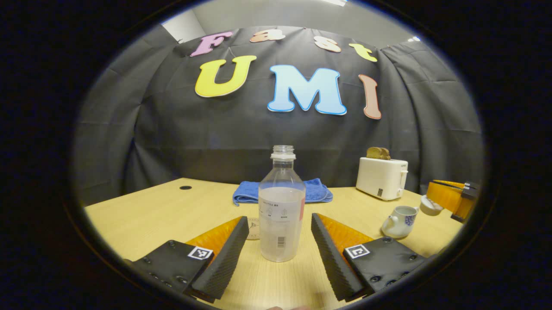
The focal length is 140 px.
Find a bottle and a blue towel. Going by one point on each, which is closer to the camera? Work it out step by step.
Bottle: at (282, 190), depth ~ 15.2 cm
Blue towel: at (246, 194), depth ~ 43.4 cm
Comparison: 15.2 < 43.4
Answer: bottle
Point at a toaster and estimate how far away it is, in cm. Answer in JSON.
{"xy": [382, 173], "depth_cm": 40.3}
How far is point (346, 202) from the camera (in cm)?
42.5
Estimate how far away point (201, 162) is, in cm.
61.4
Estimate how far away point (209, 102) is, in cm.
58.6
